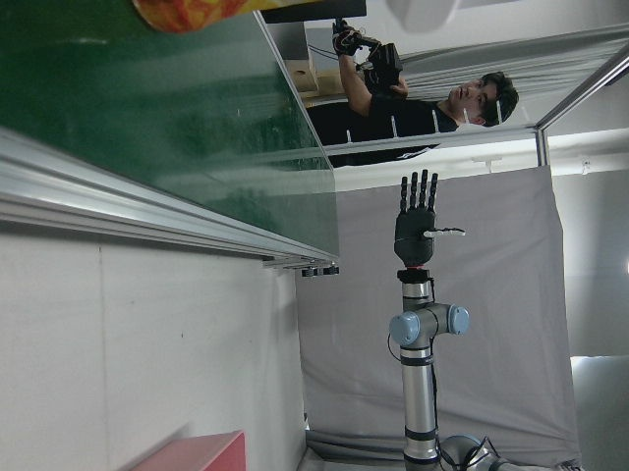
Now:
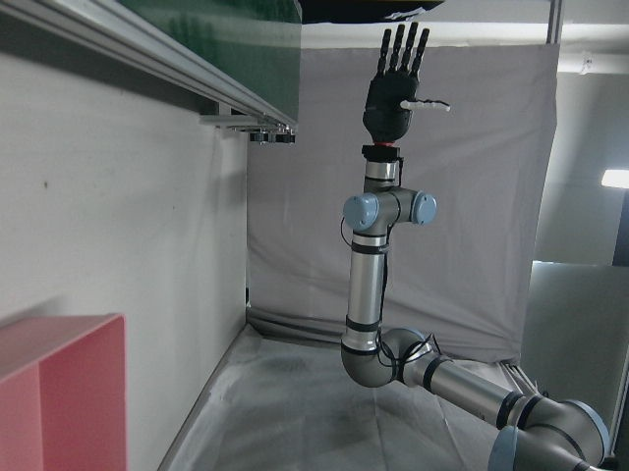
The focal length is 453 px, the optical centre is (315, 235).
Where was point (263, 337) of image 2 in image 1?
[325, 459]
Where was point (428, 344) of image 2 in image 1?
[484, 448]
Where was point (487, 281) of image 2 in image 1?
[532, 381]
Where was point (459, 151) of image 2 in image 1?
[481, 264]
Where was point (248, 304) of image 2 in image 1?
[307, 428]
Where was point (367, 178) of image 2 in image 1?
[404, 297]
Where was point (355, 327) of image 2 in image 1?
[414, 436]
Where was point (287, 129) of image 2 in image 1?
[333, 263]
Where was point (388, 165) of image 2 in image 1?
[421, 285]
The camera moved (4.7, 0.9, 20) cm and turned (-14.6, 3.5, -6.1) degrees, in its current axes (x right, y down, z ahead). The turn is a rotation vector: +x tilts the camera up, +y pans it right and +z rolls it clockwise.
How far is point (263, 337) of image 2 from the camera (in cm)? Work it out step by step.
Same point in image 1: (325, 459)
Lens distortion: small
With the camera's turn undone = (325, 459) rotated by (14.6, -3.5, 6.1) degrees = (281, 328)
Disparity in x = 281 - 263 = 18 px
Pixels from centre = 281 - 315 = -34 px
Depth = (focal length * move right - pixels from centre * move ahead) / disparity = (453 * 4.7 - (-34) * 20) / 18 = (2129.1 - (-680)) / 18 = 2809.1 / 18 = 156.1 cm
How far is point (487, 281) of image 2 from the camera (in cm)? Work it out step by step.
Same point in image 1: (532, 381)
Lens distortion: small
With the camera's turn undone = (532, 381) rotated by (14.6, -3.5, 6.1) degrees = (479, 278)
Disparity in x = 479 - 487 = -8 px, too small to triangulate
Estimated depth ≈ 147.7 cm
